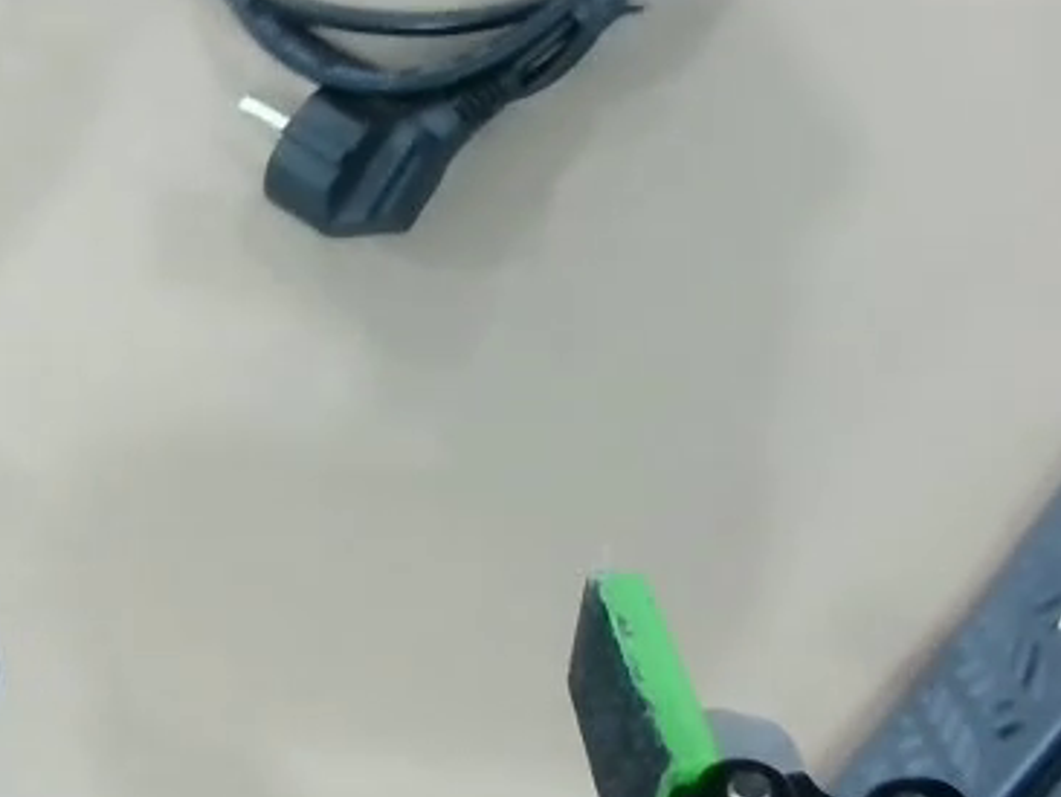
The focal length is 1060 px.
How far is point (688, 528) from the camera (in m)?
0.32
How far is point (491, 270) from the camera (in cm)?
30.0
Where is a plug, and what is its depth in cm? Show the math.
Position in the image: (358, 166)
Edges: (360, 97), (360, 236)
Span in pixels = 236 - 97 = 139 px
Actual span ≈ 3.5 cm
Depth = focal length · actual span / span in pixels = 1060 · 3.5 / 139 = 26.7 cm
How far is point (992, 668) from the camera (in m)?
0.29
